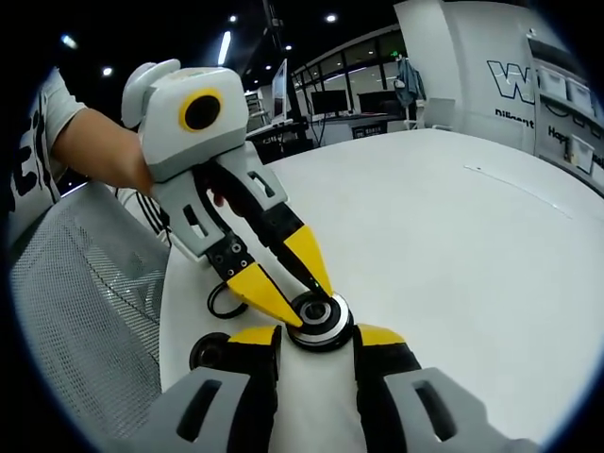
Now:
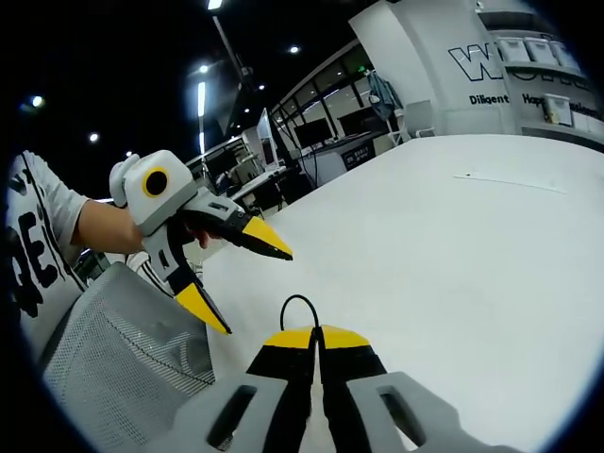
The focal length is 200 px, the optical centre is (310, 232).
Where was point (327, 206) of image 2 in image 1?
[328, 164]
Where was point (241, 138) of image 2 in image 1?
[255, 93]
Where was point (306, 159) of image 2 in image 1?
[316, 124]
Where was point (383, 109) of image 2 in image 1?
[406, 95]
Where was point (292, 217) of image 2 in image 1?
[289, 168]
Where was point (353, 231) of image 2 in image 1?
[352, 189]
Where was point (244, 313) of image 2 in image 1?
hidden
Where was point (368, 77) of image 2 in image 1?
[399, 63]
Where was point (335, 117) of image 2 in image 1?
[355, 92]
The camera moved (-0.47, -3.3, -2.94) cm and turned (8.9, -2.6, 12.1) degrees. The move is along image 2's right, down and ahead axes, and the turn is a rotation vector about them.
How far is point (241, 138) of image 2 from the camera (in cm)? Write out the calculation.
Match in image 1: (255, 93)
Lens distortion: too large to triangulate
Estimated depth ≈ 432.0 cm
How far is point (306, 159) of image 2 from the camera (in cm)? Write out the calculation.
Match in image 1: (316, 124)
Lens distortion: too large to triangulate
Estimated depth ≈ 239.4 cm
